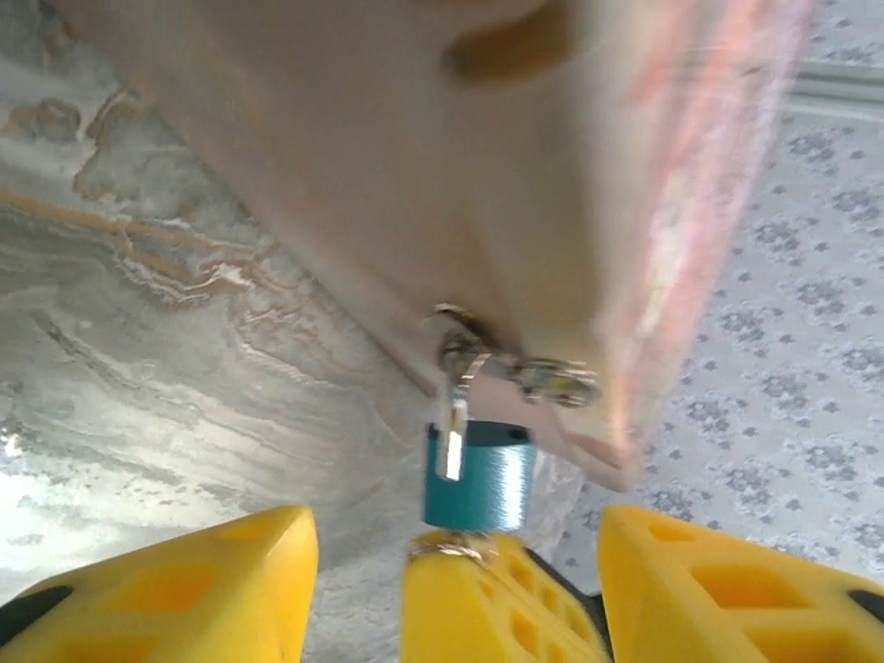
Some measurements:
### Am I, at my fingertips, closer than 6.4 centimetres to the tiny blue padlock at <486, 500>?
Yep.

